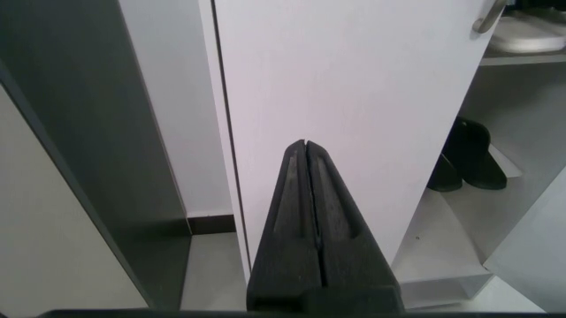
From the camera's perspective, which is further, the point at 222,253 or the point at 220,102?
the point at 222,253

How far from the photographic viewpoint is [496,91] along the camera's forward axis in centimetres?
52.2

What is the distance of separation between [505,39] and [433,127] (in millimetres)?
157

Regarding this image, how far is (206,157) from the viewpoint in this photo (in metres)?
0.644

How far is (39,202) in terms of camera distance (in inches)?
12.74

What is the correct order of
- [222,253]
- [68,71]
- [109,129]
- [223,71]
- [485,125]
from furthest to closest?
[222,253] > [485,125] > [109,129] > [68,71] > [223,71]

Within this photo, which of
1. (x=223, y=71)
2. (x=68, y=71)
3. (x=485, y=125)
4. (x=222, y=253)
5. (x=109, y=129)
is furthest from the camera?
(x=222, y=253)

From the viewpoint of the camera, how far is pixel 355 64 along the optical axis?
0.249 meters

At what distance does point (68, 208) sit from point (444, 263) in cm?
64.4

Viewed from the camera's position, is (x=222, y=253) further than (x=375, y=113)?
Yes

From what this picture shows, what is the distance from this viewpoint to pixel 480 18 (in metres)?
0.232

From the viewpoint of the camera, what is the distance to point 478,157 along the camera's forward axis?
489mm

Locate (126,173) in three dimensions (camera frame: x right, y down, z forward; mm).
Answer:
(-231, 15, 440)

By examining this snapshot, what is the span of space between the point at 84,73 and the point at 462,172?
55.8 cm

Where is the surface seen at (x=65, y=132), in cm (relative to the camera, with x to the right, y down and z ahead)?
(-22.6, -3.3, 30.6)

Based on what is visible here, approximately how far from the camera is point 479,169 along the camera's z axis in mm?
473

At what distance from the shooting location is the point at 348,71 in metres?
0.253

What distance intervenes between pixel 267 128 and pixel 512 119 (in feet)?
1.519

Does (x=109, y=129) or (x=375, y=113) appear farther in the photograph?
(x=109, y=129)

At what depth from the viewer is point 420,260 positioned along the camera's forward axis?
590 millimetres

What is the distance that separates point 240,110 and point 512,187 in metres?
0.503

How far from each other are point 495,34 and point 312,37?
273 millimetres

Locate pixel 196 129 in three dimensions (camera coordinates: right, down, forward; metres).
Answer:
(-0.169, -0.069, 0.594)
